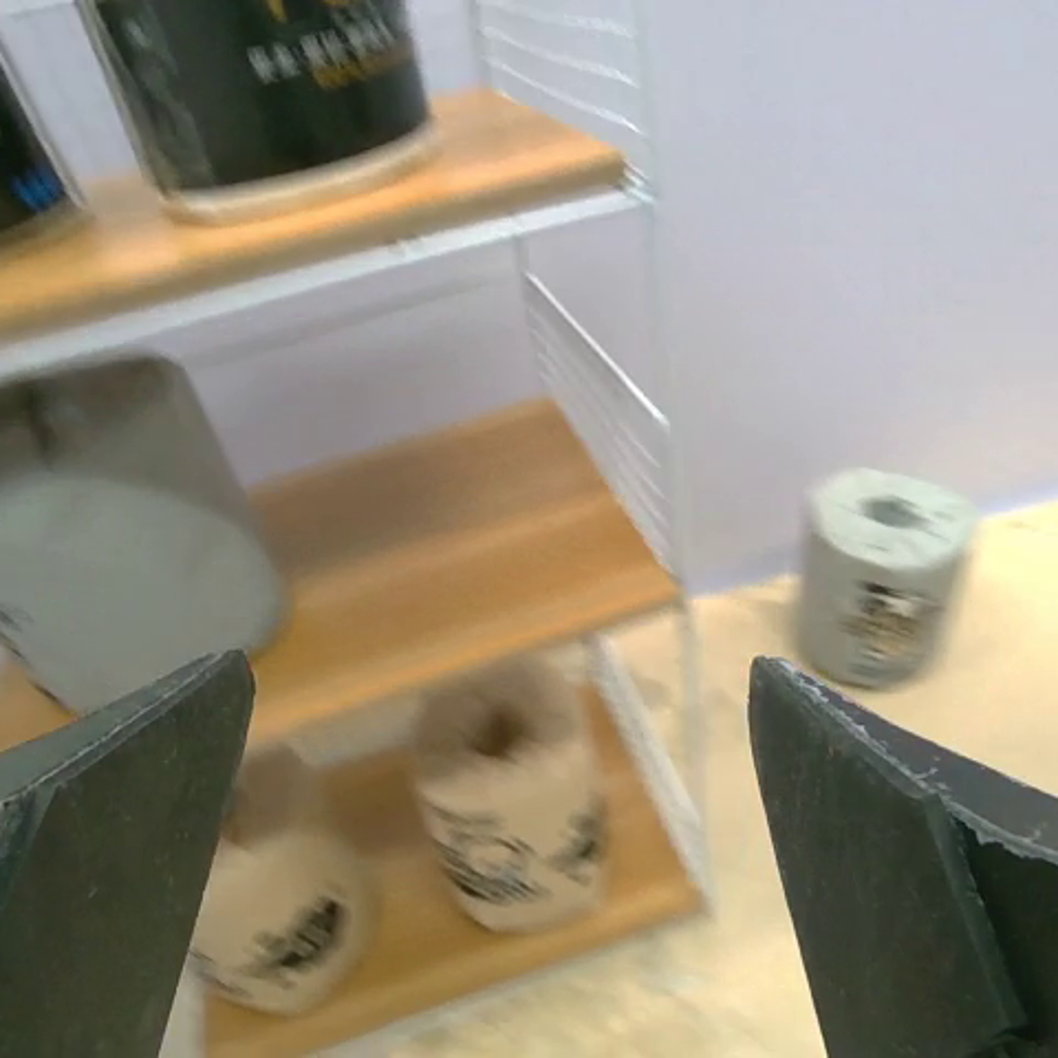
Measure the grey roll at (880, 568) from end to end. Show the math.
Physical size ≈ 14.5 cm
Endpoints: (860, 683), (898, 475)
Size in the image = sqrt((898 - 860)^2 + (683 - 475)^2) = 211 px
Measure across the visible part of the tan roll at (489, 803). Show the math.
Physical size ≈ 9.7 cm
Endpoints: (423, 820), (601, 777)
Size in the image = sqrt((601 - 423)^2 + (820 - 777)^2) = 183 px
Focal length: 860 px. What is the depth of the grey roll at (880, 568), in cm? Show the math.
Distance = focal length * physical size / size in the image = 860 * 14.5 / 211 = 59.1 cm
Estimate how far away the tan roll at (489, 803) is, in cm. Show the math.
Distance = focal length * physical size / size in the image = 860 * 9.7 / 183 = 45.6 cm
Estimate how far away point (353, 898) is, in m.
0.482
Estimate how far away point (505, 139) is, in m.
0.289
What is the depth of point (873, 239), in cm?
57.3
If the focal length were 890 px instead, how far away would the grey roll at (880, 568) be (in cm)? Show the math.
Distance = focal length * physical size / size in the image = 890 * 14.5 / 211 = 61.2 cm
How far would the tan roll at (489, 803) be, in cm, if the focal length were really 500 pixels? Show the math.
Distance = focal length * physical size / size in the image = 500 * 9.7 / 183 = 26.5 cm
